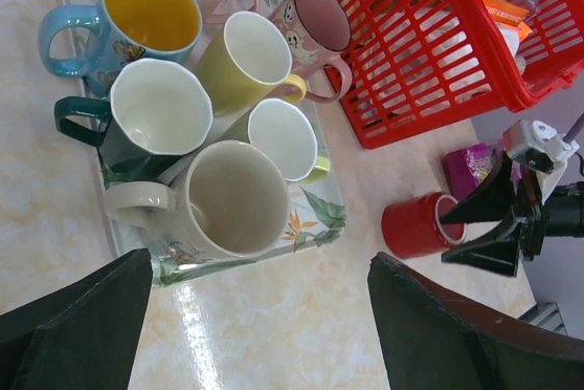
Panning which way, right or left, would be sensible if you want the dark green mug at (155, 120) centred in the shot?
left

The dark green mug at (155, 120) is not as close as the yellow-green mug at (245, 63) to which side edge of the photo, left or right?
right

